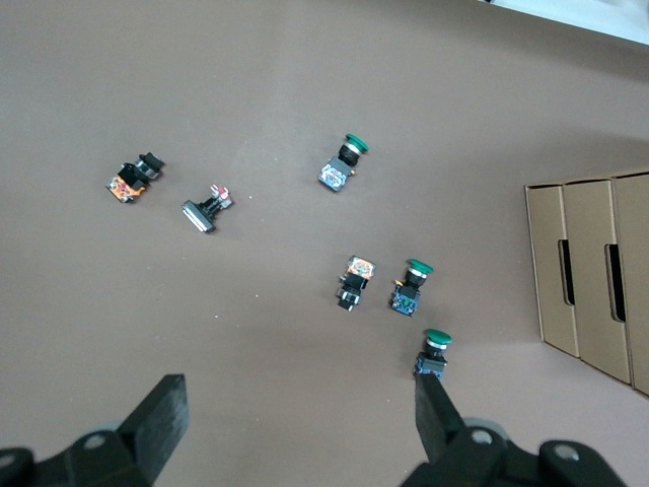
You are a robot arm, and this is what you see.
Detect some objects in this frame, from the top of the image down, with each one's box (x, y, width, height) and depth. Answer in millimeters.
1. small toy robot: [318, 134, 50, 58]; 552 mm
2. small toy robot: [106, 152, 57, 51]; 539 mm
3. beige box: [525, 169, 124, 225]; 465 mm
4. small toy robot: [183, 185, 50, 48]; 544 mm
5. small toy robot: [337, 256, 38, 55]; 564 mm
6. small toy robot: [391, 259, 43, 58]; 568 mm
7. small toy robot: [414, 329, 38, 51]; 572 mm

